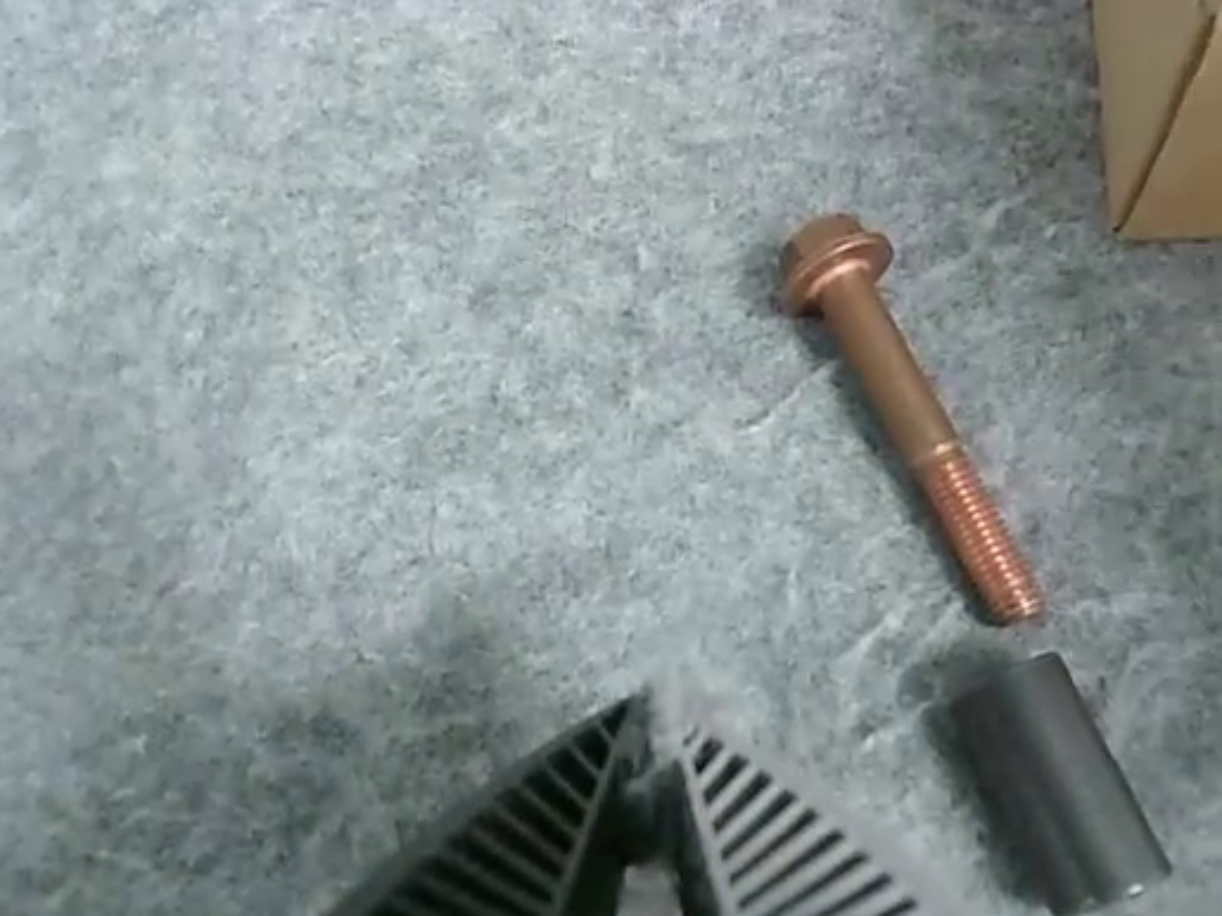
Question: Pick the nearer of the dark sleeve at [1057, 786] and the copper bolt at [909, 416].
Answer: The dark sleeve

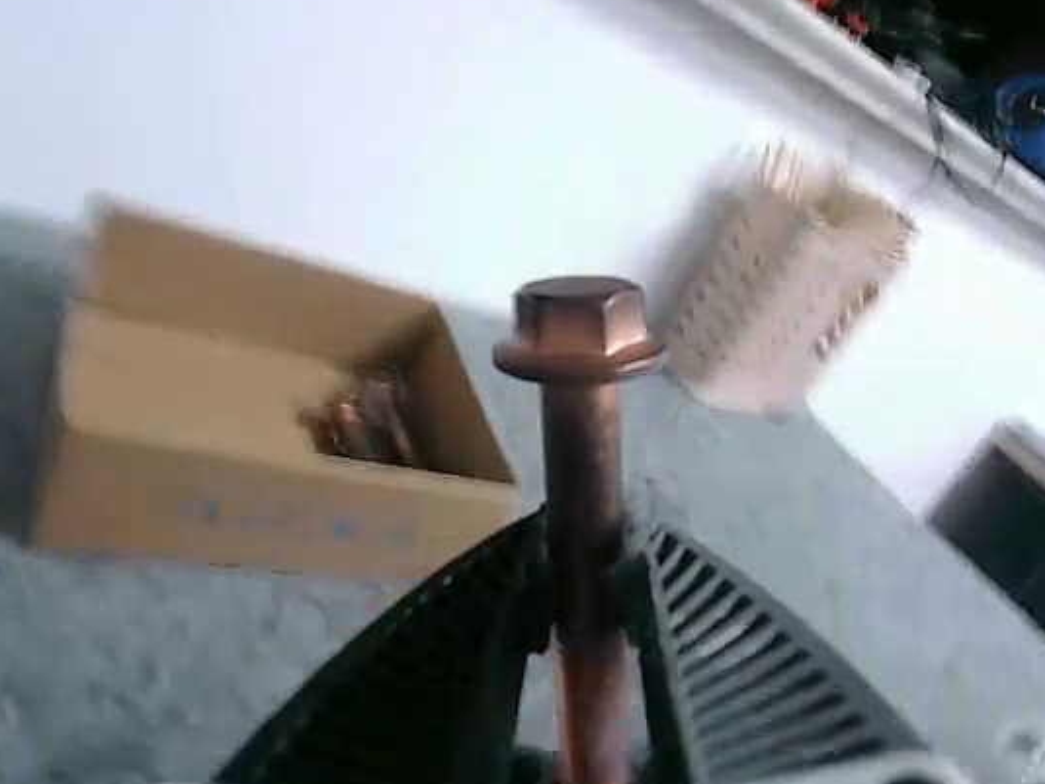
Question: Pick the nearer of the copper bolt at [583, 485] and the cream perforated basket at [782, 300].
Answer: The copper bolt

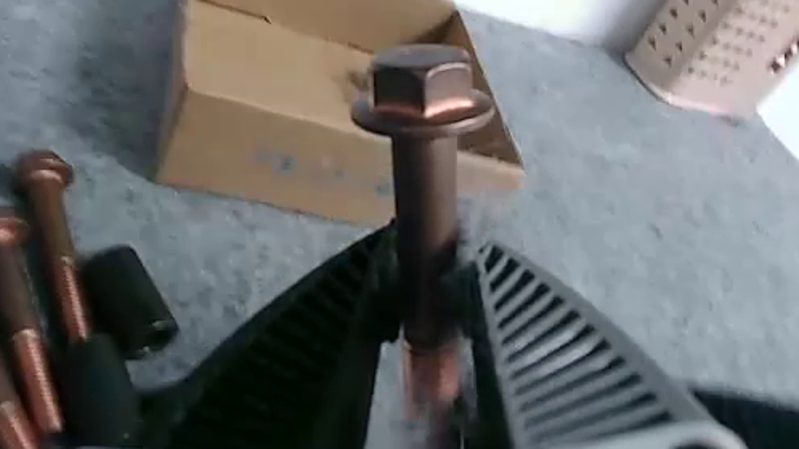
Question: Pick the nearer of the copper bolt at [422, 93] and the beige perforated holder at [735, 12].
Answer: The copper bolt

